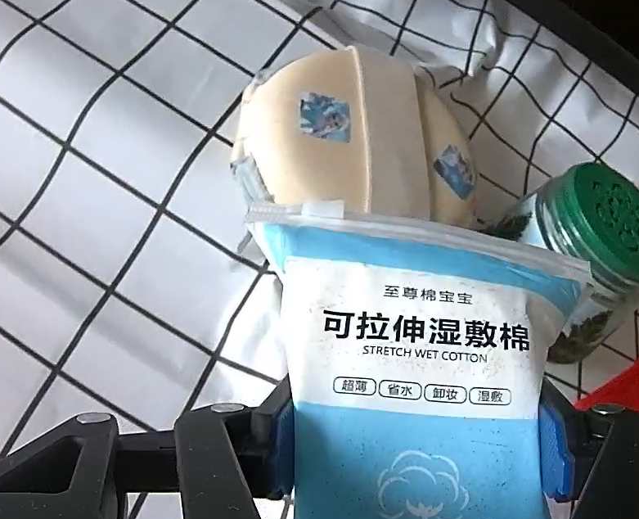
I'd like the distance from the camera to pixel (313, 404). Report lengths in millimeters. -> In camera coordinates, pixel (313, 404) has a depth of 114 millimetres.
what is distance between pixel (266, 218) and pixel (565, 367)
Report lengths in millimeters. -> Between pixel (266, 218) and pixel (565, 367), the distance is 220 millimetres.
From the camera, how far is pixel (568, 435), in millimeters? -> The distance from the camera to pixel (568, 435) is 99 millimetres.
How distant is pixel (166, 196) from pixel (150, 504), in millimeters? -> The direct distance between pixel (150, 504) and pixel (166, 196) works out to 112 millimetres.
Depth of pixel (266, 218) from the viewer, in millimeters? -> The depth at pixel (266, 218) is 134 millimetres.
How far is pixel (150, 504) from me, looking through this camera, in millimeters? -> The picture puts pixel (150, 504) at a depth of 182 millimetres.
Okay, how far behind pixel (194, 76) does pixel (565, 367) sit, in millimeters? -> The difference in camera distance, pixel (565, 367) minus pixel (194, 76), is 49 millimetres.
